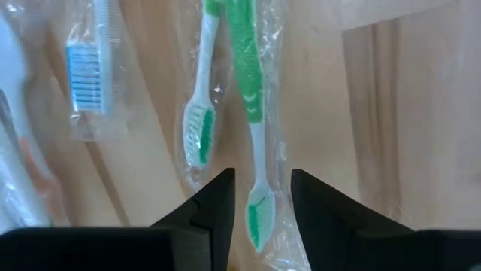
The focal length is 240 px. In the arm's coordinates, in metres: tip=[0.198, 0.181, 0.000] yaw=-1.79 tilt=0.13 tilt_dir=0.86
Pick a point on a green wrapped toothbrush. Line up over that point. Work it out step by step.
Green wrapped toothbrush: pixel (248, 113)
Where the gripper would land: (263, 165)
Gap right in the picture ≈ -0.008 m
Gap up in the picture ≈ 0.027 m
Picture right, in the arm's axes = (cos(yaw), sin(yaw)) = (cos(-1.79), sin(-1.79)) = (-0.217, -0.976)
Picture up, in the arm's axes = (-sin(yaw), cos(yaw)) = (0.976, -0.217)
Move = gap right × picture right + gap up × picture up = -0.008 × (-0.217, -0.976) + 0.027 × (0.976, -0.217) = (0.028, 0.002) m
New position = tip + move = (0.198, 0.181) + (0.028, 0.002) = (0.226, 0.183) m
Distance to move = √(0.028² + 0.002²) = 0.028 m
Lined up before the move (within 0.02 m)? 0.028 ≥ 0.02, so no
